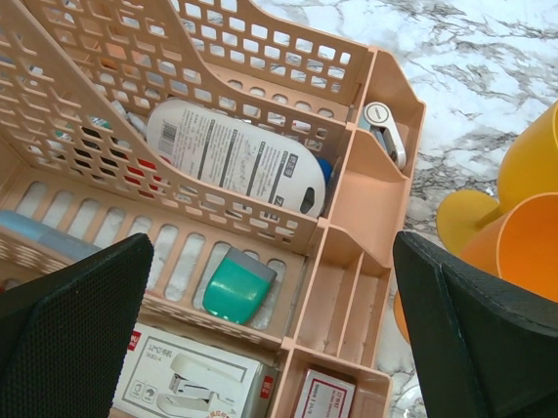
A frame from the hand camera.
After spinning the image half a turn, is the peach organizer at column 27, row 36 on the left-hand side?
Answer:
no
Would the peach organizer at column 27, row 36 appear on the right or left if this photo were shown mirrored?
Answer:
right
